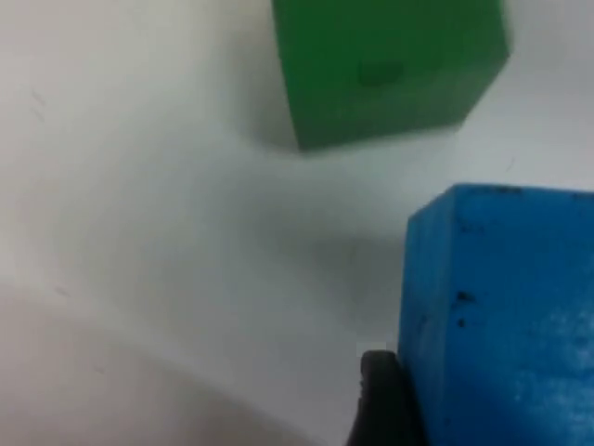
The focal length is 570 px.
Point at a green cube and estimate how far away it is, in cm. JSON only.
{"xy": [374, 67], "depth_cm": 12.1}
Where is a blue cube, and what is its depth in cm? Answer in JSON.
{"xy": [496, 348], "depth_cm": 7.9}
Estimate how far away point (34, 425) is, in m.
0.17
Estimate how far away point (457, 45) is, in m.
0.12
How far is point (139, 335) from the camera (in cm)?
17.2
